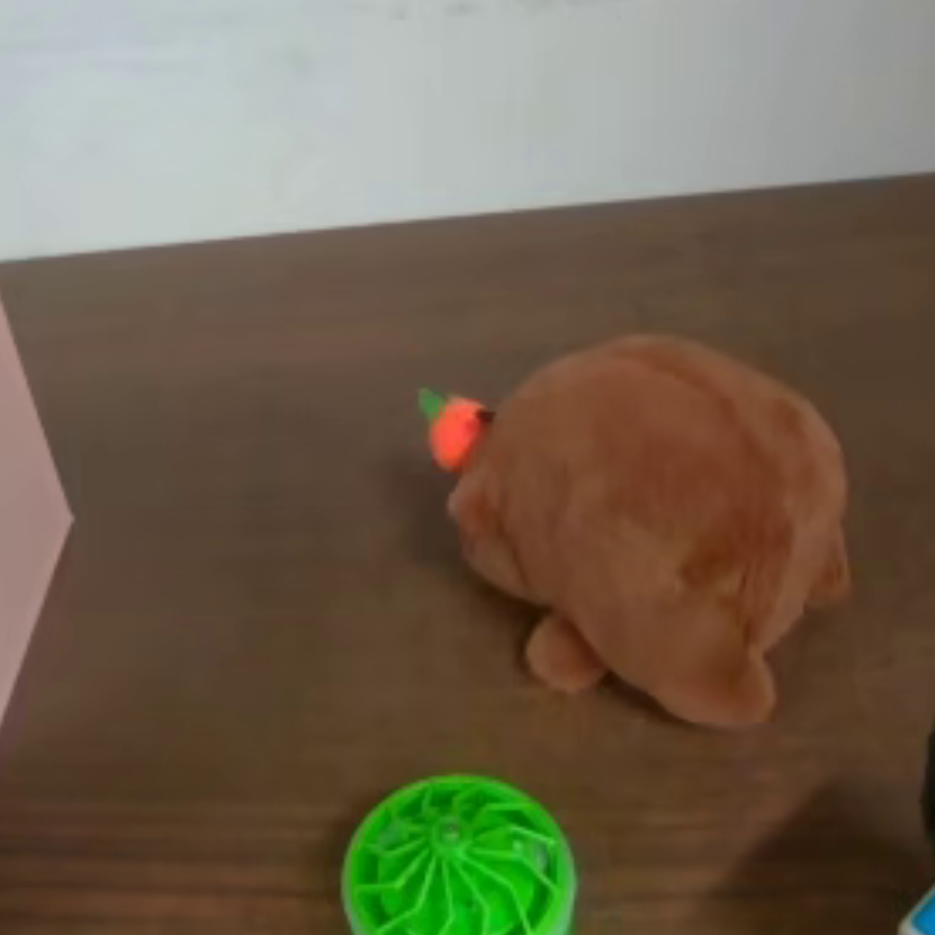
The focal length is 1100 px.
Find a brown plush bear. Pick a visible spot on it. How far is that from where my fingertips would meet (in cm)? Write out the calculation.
Where the fingertips would meet: at (339, 756), depth: about 9.5 cm
Brown plush bear: at (646, 504), depth: about 28.2 cm
Ahead = object depth - fingertip depth = 28.2 - 9.5 = 18.7 cm
Right of the fingertips: about 7.9 cm
Down from the fingertips: about 0.4 cm
Total distance = sqrt(ahead^2 + right^2 + down^2) = sqrt(18.7^2 + 7.9^2 + 0.4^2) = 20.3 cm
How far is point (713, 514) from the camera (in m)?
0.277
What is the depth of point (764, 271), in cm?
51.8
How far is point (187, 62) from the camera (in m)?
0.599
